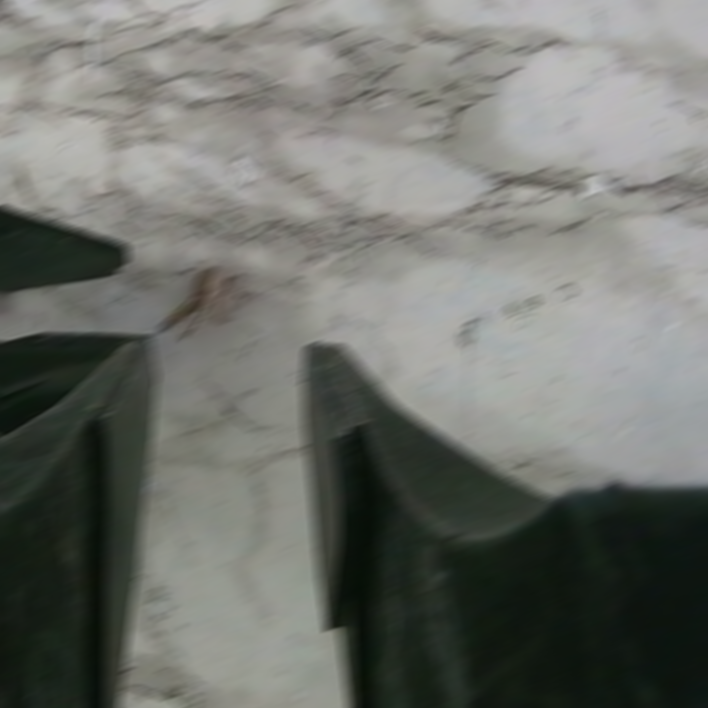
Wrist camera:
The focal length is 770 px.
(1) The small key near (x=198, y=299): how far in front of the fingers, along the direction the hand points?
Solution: Projected onto the approach axis, the distance from the fingertips to the small key near (x=198, y=299) comes to 3.6 in.
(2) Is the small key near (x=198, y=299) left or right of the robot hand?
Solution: To reach the small key near (x=198, y=299), the hand has to go left.
